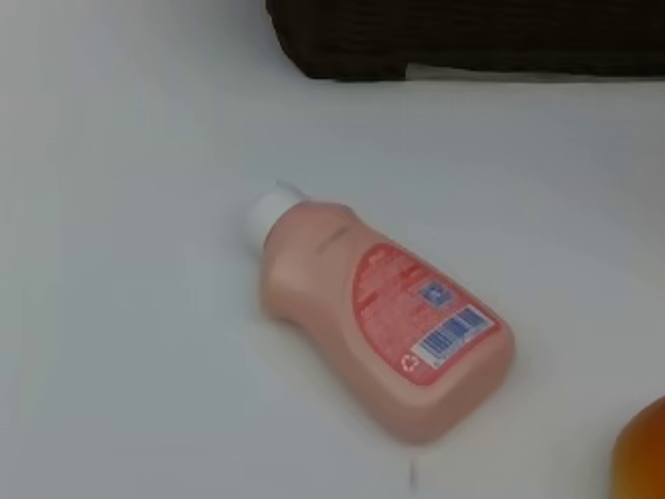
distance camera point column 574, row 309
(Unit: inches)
That's 18.3 inches.

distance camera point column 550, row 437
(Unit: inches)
That's 16.9 inches.

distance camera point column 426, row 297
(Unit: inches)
That's 16.7 inches.

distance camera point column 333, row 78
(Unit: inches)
That's 21.3 inches.

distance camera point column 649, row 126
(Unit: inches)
That's 20.8 inches.

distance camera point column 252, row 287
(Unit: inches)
That's 18.3 inches.

